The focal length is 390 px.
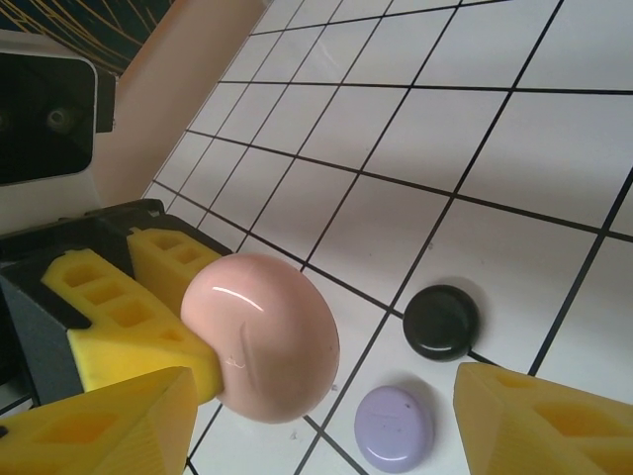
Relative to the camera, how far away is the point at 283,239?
1.280 feet

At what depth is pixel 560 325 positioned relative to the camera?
8.69 inches

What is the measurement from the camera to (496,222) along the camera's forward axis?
26.9 cm

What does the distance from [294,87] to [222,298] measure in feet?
1.514

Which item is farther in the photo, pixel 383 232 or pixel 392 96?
pixel 392 96

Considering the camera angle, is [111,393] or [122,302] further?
[122,302]

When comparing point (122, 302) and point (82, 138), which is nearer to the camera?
point (122, 302)

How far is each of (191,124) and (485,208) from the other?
52.8 cm

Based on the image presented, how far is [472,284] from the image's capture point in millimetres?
260

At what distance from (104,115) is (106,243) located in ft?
0.160

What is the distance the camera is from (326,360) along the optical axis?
101 millimetres

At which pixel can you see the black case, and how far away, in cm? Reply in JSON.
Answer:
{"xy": [442, 321], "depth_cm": 24.2}

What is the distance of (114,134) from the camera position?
0.640 m

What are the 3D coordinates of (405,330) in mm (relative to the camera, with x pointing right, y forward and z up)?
(58, 256, -58)

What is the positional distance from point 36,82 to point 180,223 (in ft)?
0.218

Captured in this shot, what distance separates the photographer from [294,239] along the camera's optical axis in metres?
0.381

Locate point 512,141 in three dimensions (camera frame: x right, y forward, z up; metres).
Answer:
(0.146, 0.289, 0.075)

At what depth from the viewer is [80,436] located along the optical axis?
0.072 m
